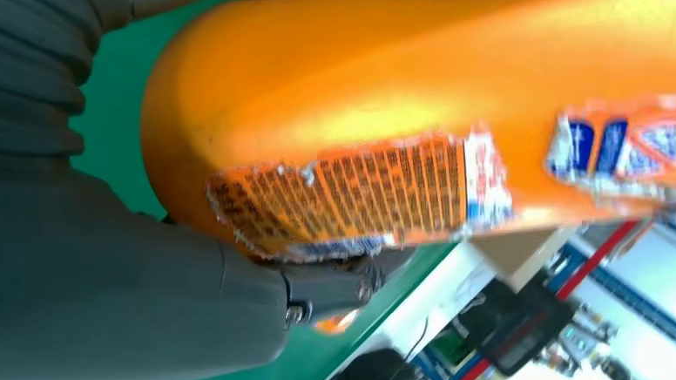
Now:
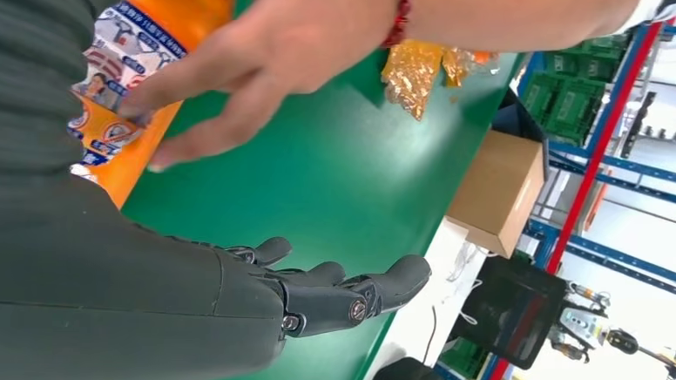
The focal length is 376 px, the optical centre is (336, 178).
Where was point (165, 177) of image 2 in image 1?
hidden
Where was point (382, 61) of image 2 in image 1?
hidden
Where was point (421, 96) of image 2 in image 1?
hidden
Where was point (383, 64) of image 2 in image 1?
hidden
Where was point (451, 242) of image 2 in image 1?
[464, 264]
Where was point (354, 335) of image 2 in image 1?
[344, 329]
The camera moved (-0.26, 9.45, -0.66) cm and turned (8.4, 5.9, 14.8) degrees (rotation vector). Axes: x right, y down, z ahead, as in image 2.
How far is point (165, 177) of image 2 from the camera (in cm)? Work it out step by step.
In image 1: hidden, so can't triangulate
Estimated depth: about 29.5 cm
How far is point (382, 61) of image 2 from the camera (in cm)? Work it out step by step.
In image 1: hidden, so can't triangulate
Estimated depth: about 45.1 cm
